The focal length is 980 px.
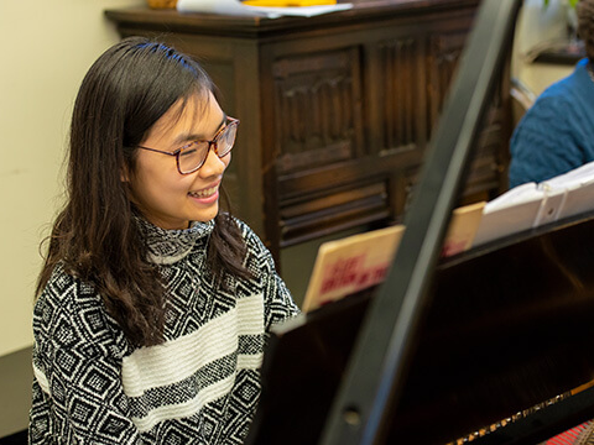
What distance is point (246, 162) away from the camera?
3.28 metres

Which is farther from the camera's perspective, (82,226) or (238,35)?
(238,35)

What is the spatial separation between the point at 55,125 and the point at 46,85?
140mm

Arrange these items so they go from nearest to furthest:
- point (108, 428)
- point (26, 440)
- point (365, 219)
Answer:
point (108, 428) < point (26, 440) < point (365, 219)

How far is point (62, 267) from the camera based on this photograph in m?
1.62

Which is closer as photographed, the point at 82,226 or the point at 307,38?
the point at 82,226

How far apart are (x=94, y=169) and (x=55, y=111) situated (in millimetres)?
1831

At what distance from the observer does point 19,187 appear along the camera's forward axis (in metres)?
3.34

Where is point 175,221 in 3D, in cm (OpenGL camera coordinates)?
(-22, 0, -174)

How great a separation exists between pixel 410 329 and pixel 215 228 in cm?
117

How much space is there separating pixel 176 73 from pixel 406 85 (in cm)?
214

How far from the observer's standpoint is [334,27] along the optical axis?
3366mm

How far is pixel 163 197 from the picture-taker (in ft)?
5.43

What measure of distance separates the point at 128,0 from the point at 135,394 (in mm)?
2201

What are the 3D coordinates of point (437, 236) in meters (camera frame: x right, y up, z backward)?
(0.09, -0.01, -0.66)

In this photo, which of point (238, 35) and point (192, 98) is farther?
point (238, 35)

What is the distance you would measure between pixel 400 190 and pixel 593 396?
2350 mm

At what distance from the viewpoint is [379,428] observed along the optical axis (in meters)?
0.64

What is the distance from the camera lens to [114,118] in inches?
63.6

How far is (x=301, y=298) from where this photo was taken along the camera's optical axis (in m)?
4.12

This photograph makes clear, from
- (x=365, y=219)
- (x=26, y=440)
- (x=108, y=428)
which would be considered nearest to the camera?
(x=108, y=428)

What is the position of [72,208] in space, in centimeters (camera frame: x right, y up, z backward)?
(-38, 2, -168)

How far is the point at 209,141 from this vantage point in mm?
1667
